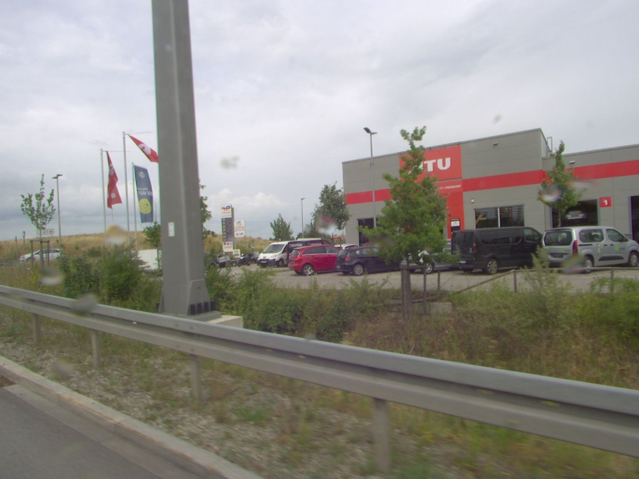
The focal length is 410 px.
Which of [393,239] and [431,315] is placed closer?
[393,239]

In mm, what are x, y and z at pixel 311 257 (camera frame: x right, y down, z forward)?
(-449, 953, 22828)

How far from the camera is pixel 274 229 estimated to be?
54.7 metres

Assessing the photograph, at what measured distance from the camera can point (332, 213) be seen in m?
26.0

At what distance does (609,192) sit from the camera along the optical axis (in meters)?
29.6

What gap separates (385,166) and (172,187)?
3343cm

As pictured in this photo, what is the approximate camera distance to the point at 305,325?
1408cm

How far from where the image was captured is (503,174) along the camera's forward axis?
107 feet

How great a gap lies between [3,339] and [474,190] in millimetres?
33129

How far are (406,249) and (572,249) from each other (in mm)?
8846

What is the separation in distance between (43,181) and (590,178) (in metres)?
35.7

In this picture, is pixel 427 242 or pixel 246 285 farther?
pixel 246 285

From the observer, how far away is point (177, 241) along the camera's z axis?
6309 mm

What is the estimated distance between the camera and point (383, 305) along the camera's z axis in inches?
530

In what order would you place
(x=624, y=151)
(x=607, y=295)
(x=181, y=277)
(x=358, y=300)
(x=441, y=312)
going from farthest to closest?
1. (x=624, y=151)
2. (x=358, y=300)
3. (x=441, y=312)
4. (x=607, y=295)
5. (x=181, y=277)

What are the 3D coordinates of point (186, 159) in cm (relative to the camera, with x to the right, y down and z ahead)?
(-201, -116, 630)

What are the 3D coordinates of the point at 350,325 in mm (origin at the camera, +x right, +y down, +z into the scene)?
(989, 2606, 12924)

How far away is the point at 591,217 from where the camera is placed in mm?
38440

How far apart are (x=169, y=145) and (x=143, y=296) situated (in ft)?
45.7

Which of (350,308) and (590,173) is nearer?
(350,308)

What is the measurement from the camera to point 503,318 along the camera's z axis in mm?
10115

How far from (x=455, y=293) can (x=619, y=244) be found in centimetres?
856

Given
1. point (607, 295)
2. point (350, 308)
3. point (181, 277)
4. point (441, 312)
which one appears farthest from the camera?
point (350, 308)
